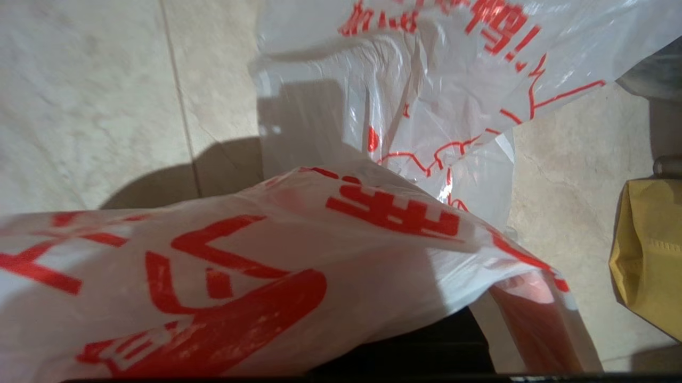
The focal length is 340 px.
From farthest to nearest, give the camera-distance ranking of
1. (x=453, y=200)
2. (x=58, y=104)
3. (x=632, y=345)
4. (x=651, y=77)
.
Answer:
(x=632, y=345) > (x=651, y=77) > (x=58, y=104) > (x=453, y=200)

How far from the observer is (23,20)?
0.986ft

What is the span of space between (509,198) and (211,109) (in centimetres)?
29.4

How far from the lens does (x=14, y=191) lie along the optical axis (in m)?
0.323

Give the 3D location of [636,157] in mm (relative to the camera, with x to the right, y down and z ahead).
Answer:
(339, -41, 393)

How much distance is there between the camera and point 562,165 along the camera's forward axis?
0.384m

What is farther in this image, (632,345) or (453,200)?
(632,345)

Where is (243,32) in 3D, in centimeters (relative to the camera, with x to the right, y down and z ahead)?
(-9.5, -15.2, 32.4)

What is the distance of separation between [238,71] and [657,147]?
0.473 metres

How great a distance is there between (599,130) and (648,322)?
0.251m

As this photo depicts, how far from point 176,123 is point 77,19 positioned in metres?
0.120

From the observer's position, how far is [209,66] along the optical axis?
1.070 ft

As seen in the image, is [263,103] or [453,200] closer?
[453,200]

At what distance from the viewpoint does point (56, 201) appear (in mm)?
329

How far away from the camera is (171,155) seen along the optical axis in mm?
336

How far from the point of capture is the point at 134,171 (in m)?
0.334

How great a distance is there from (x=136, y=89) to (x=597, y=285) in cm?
54.8

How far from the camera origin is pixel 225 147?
1.117 feet

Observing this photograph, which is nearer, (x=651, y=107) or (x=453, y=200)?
(x=453, y=200)

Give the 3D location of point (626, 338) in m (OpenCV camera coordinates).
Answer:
(0.350, 0.180, 0.420)

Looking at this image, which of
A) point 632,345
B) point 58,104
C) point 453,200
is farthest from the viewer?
point 632,345

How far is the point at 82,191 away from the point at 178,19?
18.9 cm

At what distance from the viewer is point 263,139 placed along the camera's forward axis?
33.3 centimetres
